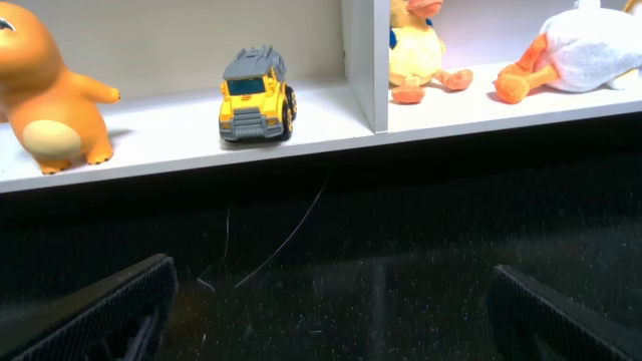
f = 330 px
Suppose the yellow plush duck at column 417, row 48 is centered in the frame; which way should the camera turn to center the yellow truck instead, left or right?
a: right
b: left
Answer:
b
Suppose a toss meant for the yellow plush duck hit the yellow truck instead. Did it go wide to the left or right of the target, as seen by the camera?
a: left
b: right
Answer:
a
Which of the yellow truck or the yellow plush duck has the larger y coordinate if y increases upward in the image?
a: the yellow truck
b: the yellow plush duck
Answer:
b
